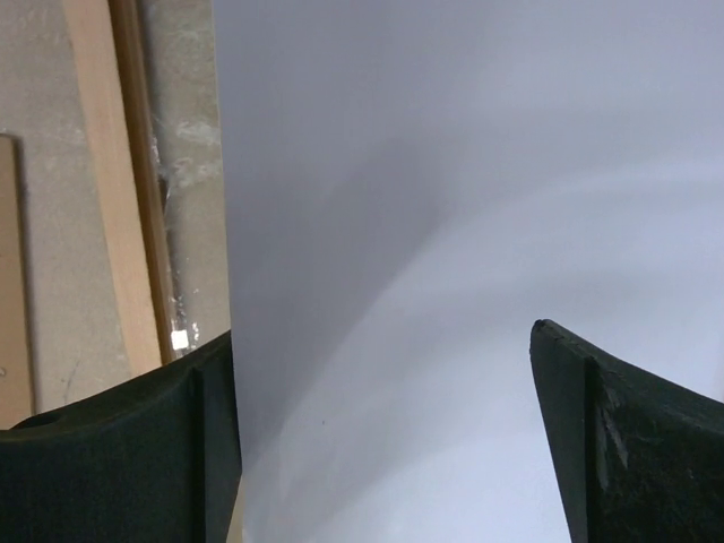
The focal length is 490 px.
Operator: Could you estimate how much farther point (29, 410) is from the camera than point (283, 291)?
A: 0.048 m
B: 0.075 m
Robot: A
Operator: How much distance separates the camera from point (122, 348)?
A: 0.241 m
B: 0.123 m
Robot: A
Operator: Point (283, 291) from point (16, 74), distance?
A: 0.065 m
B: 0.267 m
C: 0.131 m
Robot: C
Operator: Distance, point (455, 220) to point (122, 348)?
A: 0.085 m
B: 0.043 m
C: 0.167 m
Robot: C
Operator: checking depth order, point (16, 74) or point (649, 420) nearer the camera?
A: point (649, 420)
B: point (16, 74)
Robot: A
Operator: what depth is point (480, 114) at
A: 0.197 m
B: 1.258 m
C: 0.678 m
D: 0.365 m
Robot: A
